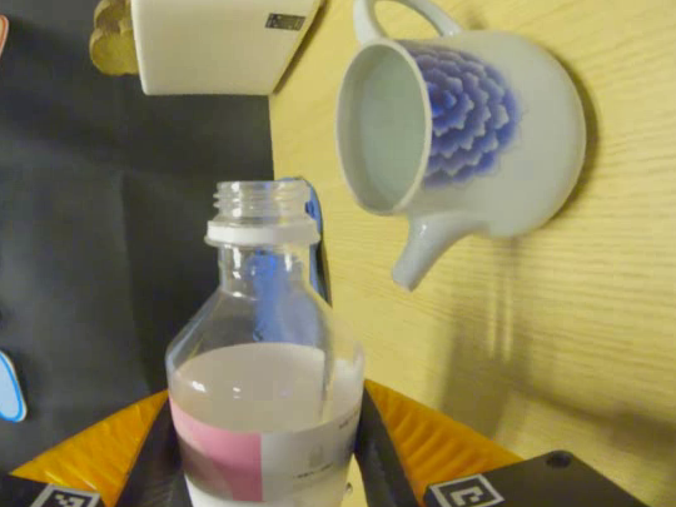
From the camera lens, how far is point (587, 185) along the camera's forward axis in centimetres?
13.0

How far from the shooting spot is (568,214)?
14.1 centimetres

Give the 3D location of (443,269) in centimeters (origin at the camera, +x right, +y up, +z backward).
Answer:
(6.2, -1.1, -22.7)

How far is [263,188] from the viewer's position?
4.33 inches

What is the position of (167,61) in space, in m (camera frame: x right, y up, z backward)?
(-0.163, 0.217, -0.328)

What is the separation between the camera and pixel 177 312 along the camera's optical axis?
1.568 feet

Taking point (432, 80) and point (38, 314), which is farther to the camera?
point (38, 314)

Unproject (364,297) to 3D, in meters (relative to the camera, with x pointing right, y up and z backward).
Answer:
(0.023, -0.041, -0.326)

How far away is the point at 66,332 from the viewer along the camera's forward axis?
41.6 centimetres

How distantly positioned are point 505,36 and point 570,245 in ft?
0.302

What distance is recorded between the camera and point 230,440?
99mm

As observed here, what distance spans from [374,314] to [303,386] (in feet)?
0.689

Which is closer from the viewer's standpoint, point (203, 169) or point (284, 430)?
point (284, 430)

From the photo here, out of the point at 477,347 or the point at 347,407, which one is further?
the point at 477,347

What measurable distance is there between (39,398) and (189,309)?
0.266 metres

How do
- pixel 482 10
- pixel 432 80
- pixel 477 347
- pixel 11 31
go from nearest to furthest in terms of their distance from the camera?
pixel 432 80 → pixel 482 10 → pixel 477 347 → pixel 11 31

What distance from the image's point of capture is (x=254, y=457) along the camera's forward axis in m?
0.101

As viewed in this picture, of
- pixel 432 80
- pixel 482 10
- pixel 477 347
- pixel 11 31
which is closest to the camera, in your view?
pixel 432 80

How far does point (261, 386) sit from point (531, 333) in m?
0.125

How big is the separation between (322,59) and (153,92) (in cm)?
21.1

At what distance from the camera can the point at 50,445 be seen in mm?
402

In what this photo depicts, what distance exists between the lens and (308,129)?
399mm

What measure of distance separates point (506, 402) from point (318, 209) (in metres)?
0.277
